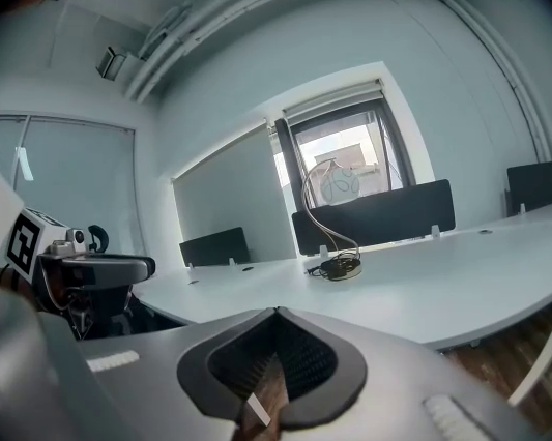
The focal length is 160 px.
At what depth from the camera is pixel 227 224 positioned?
49.93 inches

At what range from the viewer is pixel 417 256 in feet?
1.41

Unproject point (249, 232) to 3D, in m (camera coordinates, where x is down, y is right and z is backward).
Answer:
(0.089, -0.205, -1.177)

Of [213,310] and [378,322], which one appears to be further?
[213,310]

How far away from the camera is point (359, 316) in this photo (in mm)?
268

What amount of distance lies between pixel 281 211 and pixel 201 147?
89.3cm

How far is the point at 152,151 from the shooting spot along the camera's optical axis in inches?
56.58

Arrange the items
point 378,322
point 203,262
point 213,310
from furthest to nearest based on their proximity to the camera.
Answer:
point 203,262
point 213,310
point 378,322

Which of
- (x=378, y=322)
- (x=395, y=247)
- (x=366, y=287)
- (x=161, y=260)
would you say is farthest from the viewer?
(x=161, y=260)

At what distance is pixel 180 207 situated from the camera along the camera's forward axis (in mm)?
1551

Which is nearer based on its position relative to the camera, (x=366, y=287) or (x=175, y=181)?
(x=366, y=287)

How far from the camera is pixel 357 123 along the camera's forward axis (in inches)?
39.86

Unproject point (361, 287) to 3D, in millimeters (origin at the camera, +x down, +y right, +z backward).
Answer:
(183, 238, -376)

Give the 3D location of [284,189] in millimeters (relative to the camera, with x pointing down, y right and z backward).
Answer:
(-211, 56, -1069)

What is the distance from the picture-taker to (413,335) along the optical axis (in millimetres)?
164

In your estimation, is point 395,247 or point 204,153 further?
point 204,153

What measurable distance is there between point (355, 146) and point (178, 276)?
1681 millimetres

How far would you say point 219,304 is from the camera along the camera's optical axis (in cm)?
47.6

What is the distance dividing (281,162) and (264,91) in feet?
1.65

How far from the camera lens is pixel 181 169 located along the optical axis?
146.5 centimetres

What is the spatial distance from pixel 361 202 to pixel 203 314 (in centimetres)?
77.0

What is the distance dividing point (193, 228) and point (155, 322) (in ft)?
3.15

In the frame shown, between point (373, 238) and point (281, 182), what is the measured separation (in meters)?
0.68
